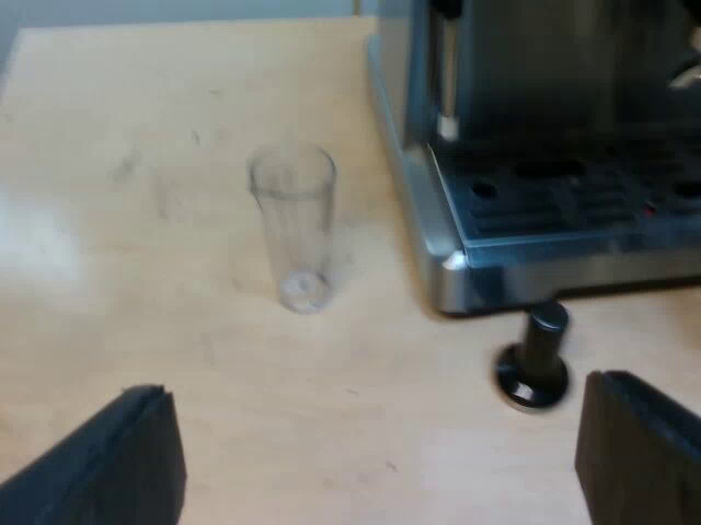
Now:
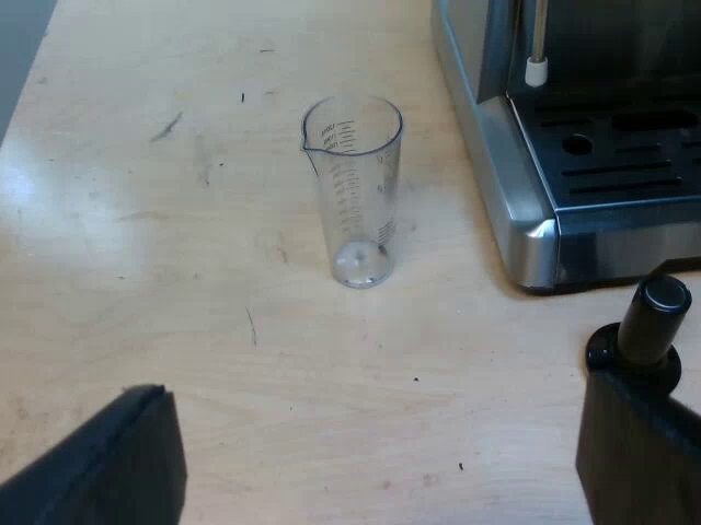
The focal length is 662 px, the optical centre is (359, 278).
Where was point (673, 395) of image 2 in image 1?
[563, 400]
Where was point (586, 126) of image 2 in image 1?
[494, 174]
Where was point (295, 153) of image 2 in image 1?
[243, 191]
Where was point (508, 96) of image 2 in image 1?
[429, 145]
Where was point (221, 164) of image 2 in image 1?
[177, 200]
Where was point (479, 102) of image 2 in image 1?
[404, 149]
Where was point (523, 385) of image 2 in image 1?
[441, 394]
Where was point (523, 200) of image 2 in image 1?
[439, 236]
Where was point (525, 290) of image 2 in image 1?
[444, 314]
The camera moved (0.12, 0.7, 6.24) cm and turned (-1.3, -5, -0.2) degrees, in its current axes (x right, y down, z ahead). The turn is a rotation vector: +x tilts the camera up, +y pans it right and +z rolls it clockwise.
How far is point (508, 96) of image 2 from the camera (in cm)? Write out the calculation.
Match in image 1: (429, 145)
Lens distortion: small
Without the rotation = (429, 145) rotated by (1.3, 5, 0.2) degrees = (489, 128)
Parallax in y = 128 - 96 = 32 px
Pixels from centre = 128 - 278 = -150 px
Depth = (focal length · move down - pixels from centre · move ahead) / parallax = (662 · 0.7 - (-150) · 6.24) / 32 = (463.4 - (-936)) / 32 = 1399.4 / 32 = 43.7 cm
